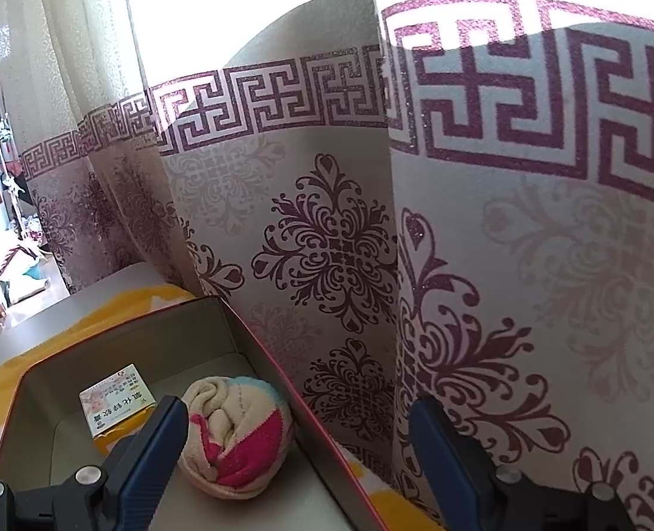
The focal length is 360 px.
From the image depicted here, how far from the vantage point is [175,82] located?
0.631 ft

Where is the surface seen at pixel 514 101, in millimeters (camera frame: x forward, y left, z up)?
(78, -49, 43)

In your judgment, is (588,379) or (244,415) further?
(244,415)

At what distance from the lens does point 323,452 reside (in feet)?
0.465

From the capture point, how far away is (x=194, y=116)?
0.205 m

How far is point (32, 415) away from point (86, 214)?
40.1 cm

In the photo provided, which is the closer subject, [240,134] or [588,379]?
[588,379]

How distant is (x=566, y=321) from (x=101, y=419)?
0.738 ft

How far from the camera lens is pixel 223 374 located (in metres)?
0.257

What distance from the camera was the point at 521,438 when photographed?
12.0cm

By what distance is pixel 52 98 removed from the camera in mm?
423

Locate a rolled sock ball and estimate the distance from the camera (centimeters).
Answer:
[240,449], 15.1 centimeters

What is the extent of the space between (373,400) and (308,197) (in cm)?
20.5

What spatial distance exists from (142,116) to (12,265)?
10.294ft

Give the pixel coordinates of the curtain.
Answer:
(512,257)

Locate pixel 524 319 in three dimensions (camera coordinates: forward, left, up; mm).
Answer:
(103, -63, -16)

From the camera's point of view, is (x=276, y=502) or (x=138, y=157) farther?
(x=138, y=157)

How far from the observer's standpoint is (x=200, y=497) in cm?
16.1

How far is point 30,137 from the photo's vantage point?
1.339ft
